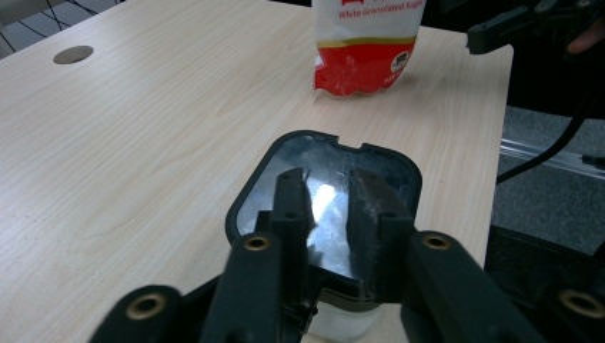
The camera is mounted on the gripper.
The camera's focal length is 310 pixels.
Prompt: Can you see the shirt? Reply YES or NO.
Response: NO.

